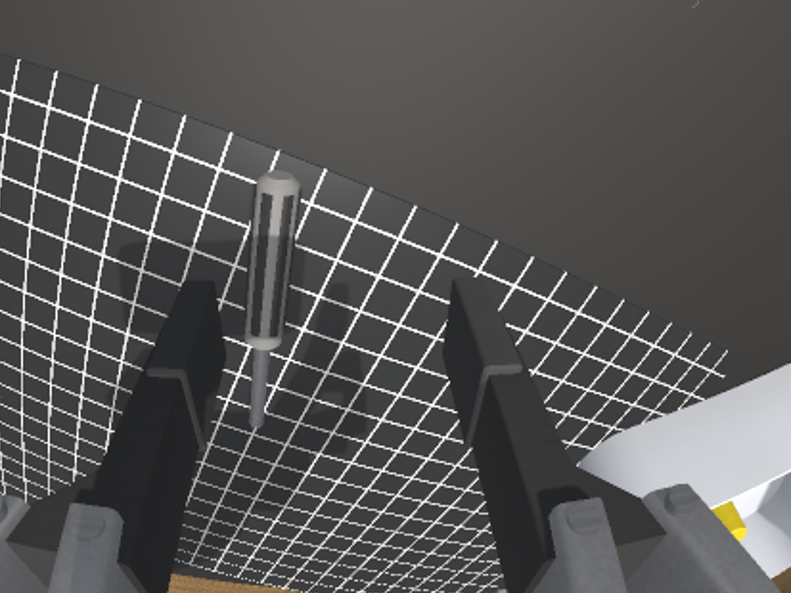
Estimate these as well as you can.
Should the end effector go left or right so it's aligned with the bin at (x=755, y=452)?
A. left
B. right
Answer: B. right
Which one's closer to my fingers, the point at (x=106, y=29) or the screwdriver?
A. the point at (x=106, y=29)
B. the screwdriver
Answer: B. the screwdriver
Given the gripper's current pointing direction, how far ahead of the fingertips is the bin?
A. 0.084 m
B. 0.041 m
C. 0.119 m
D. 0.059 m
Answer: B. 0.041 m
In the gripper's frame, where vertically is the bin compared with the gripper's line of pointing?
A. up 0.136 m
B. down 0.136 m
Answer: B. down 0.136 m
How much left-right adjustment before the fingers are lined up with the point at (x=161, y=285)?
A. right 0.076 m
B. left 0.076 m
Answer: B. left 0.076 m
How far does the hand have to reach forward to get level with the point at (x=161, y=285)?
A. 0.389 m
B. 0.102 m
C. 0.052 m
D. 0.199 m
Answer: B. 0.102 m
